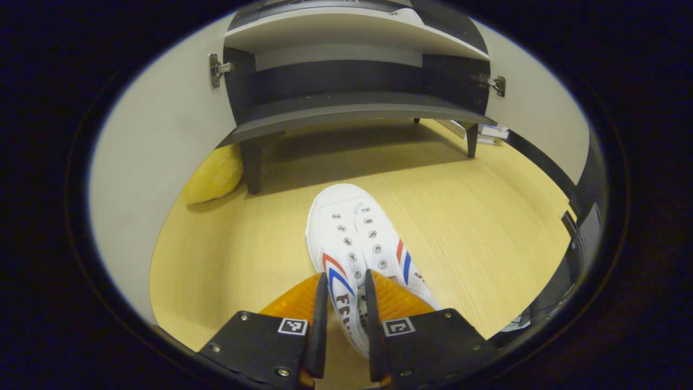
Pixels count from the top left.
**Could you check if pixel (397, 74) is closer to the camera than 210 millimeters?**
no

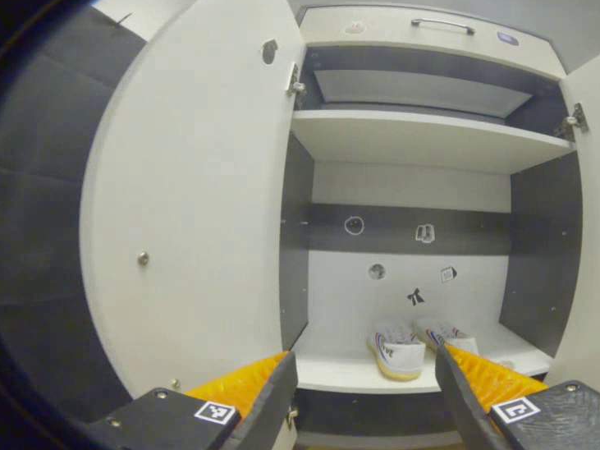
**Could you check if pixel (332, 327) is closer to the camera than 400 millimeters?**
no

